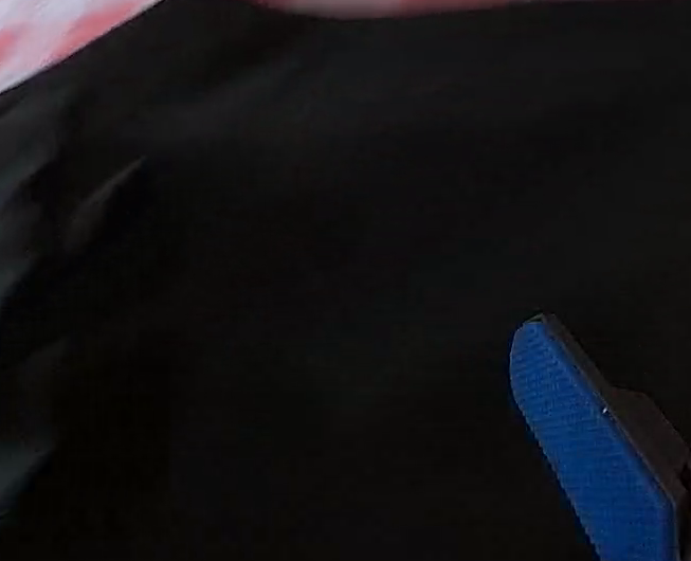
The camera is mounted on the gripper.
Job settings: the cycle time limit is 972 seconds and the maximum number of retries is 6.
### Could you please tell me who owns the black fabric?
I'm sorry, but the photo can't show who owns the black fabric.

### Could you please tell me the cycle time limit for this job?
972 seconds.

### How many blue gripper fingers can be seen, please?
Just one.

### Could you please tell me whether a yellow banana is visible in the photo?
No, there is no yellow banana in view.

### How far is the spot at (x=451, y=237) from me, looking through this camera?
159 mm

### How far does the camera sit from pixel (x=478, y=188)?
161 mm

